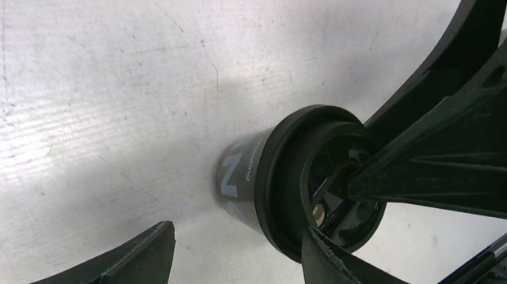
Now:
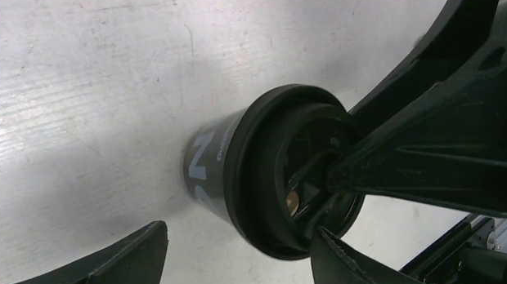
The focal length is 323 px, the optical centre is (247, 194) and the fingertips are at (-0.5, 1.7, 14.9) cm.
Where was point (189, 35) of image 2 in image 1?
[215, 72]
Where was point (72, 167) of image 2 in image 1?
[106, 192]
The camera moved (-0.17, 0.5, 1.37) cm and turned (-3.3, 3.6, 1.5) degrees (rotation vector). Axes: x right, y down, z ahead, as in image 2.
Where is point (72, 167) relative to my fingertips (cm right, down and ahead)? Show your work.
Match in image 1: (106, 192)
Lens distortion: small
Without the rotation = (106, 192) rotated by (3.3, -3.6, -1.5) degrees = (81, 177)
Disparity in y = 177 - 167 = 10 px
Pixels from centre = 177 - 194 = -17 px
Depth = (focal length * move down - pixels from centre * move ahead) / disparity = (323 * 0.5 - (-17) * 1.37) / 10 = (161.5 - (-23.29)) / 10 = 184.79 / 10 = 18.5 cm
Right of the camera ~ -10.2 cm
Down from the camera ~ -1.6 cm
Offset = (right, down, depth) - fingertips = (-10.2, -1.6, 18.5) - (-0.5, 1.7, 14.9) = (-9.7, -3.3, 3.6) cm
Between the fingers? no
